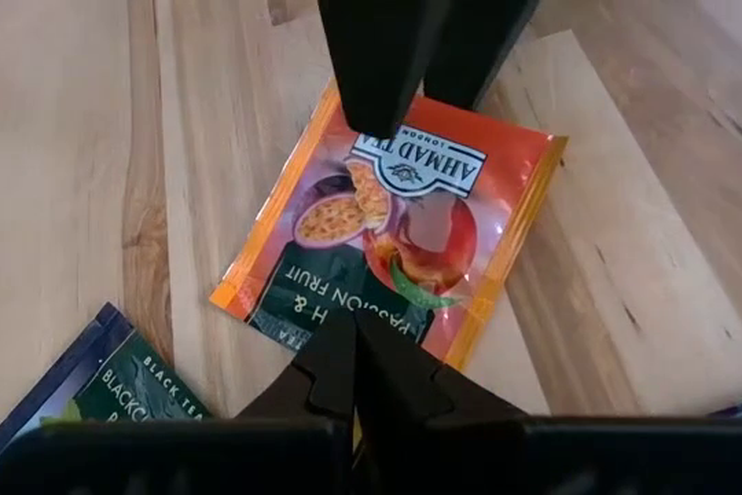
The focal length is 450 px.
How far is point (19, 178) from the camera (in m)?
0.157
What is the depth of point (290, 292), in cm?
11.4
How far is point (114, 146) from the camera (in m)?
0.152
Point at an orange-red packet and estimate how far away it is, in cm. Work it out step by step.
Location: (395, 219)
Endpoints: (280, 176), (503, 277)
Span in the image = √((503 − 280)² + (277 − 176)²) = 245 px
Physical span ≈ 6.6 cm
Distance from the camera = focal length × physical span / span in the image = 450 × 6.6 / 245 = 12.1 cm
